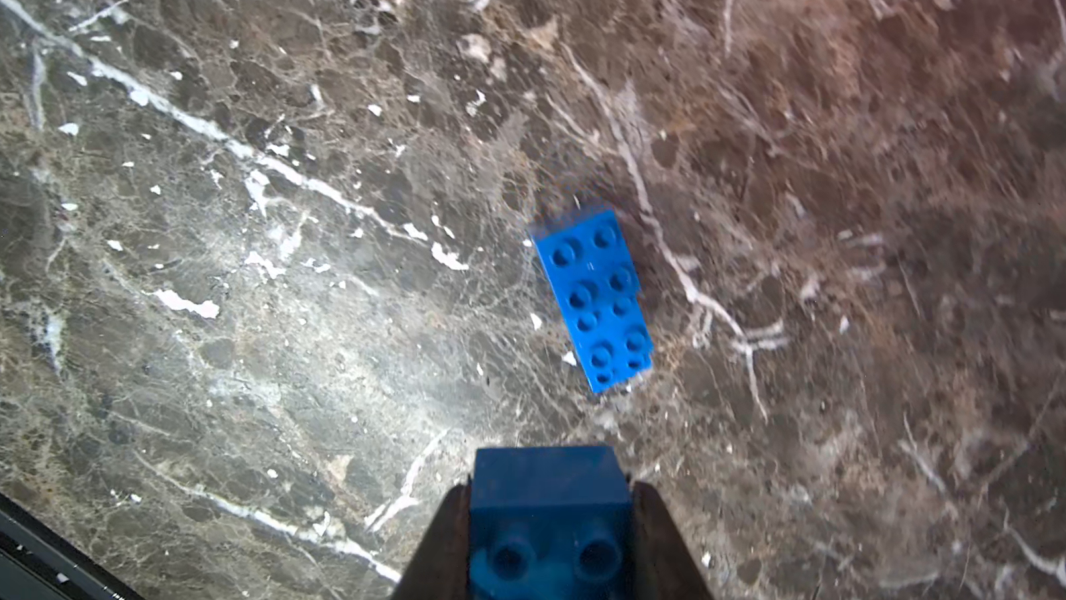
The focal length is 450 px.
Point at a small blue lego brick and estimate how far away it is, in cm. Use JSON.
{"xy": [587, 265], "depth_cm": 16.8}
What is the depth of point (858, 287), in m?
0.262
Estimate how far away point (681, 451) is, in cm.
26.5
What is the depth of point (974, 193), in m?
0.261
